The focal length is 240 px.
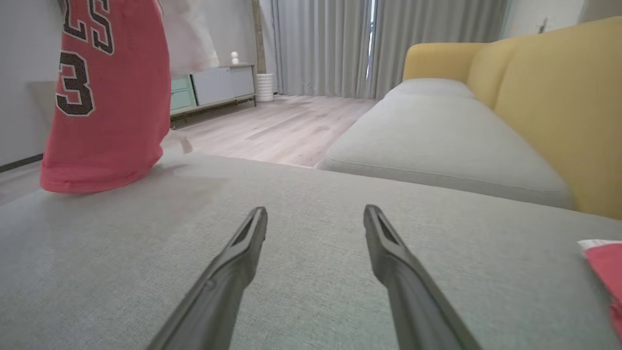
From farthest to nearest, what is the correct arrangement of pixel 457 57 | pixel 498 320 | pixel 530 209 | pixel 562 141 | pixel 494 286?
pixel 457 57, pixel 562 141, pixel 530 209, pixel 494 286, pixel 498 320

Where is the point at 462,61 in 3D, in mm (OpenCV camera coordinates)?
(1389, -1229, 2152)

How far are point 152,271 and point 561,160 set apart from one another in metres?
0.846

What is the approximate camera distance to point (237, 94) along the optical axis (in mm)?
2732

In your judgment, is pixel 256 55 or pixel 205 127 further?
pixel 256 55

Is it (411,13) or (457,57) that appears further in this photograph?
(411,13)

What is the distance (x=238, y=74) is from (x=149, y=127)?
2.663 metres

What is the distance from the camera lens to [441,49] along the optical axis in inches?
87.22

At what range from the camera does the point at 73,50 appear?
27.0 cm

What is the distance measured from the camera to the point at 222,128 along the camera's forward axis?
2166 millimetres

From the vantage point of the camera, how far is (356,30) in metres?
3.169

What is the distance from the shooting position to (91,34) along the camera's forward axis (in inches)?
10.82

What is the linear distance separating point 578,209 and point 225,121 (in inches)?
100.44

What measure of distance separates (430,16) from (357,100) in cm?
126.8

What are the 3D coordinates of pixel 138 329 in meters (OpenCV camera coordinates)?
(-0.137, 0.107, 0.185)

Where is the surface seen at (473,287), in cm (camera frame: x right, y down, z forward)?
(14.0, 8.1, 20.3)

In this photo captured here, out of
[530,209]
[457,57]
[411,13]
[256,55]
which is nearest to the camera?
[530,209]

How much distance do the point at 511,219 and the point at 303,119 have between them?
2275 millimetres

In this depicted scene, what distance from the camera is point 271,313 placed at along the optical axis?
190mm

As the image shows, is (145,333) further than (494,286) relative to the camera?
No

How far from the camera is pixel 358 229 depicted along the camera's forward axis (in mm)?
272

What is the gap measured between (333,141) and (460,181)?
1.361 metres

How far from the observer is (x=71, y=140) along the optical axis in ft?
1.038
